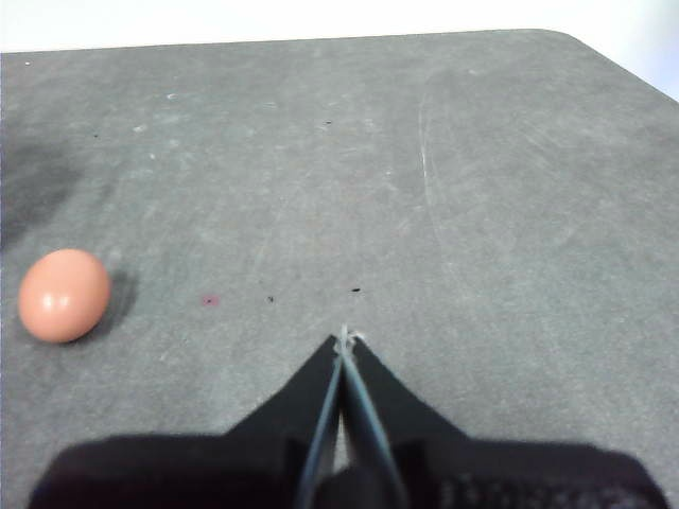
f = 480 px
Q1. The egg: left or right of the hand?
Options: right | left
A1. left

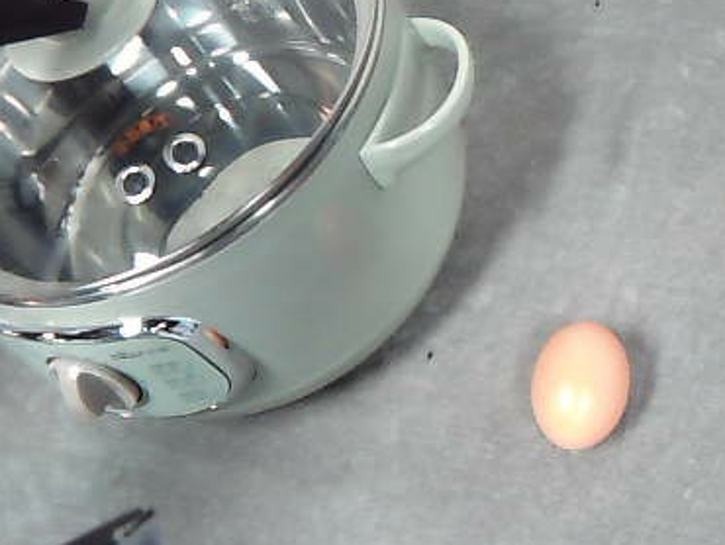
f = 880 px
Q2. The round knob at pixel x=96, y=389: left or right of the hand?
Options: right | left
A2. left

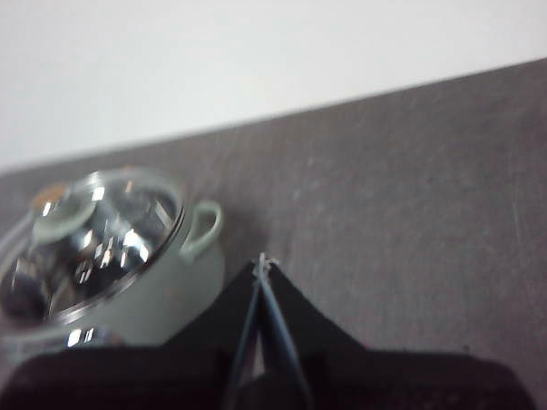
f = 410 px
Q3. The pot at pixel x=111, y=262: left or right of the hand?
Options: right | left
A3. left

